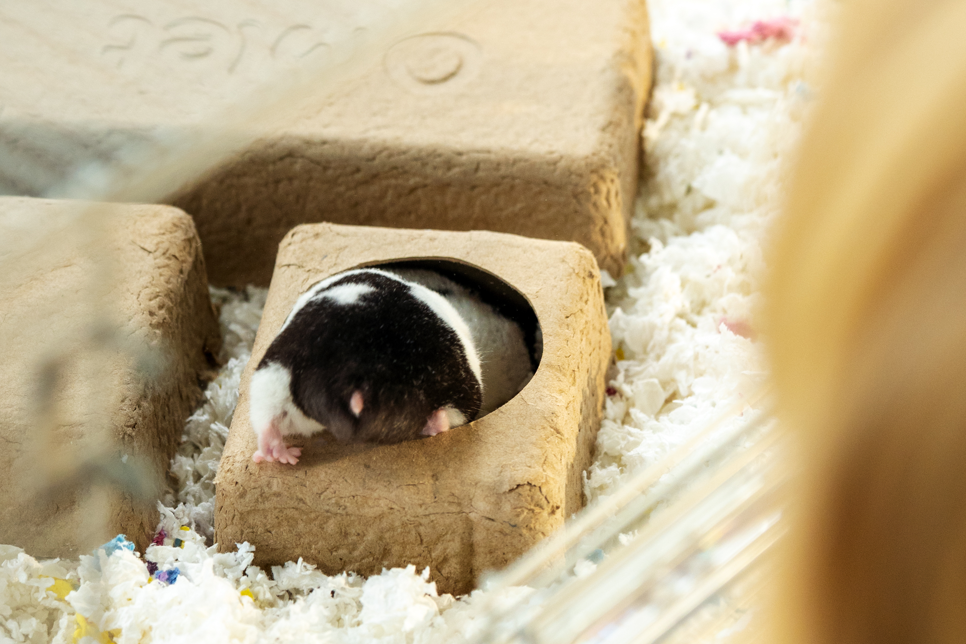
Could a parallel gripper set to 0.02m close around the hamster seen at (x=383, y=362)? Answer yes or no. No.
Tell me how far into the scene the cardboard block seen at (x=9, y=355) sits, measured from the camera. 0.444m.
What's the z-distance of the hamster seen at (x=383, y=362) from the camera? 0.402m.
